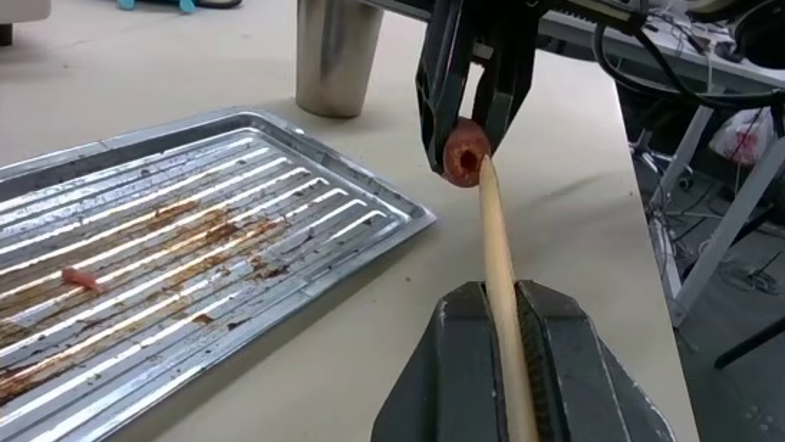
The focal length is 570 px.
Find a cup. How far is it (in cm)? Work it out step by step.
Pixel: (337, 39)
Opposite edges: (295, 42), (376, 41)
Apparent size = √((376 - 295)² + (42 - 41)²) = 81 px
Physical size ≈ 5.4 cm
Distance = focal length × physical size / apparent size = 570 × 5.4 / 81 = 38.0 cm
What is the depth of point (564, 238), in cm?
32.6
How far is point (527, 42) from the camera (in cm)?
21.1
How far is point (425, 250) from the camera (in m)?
0.274
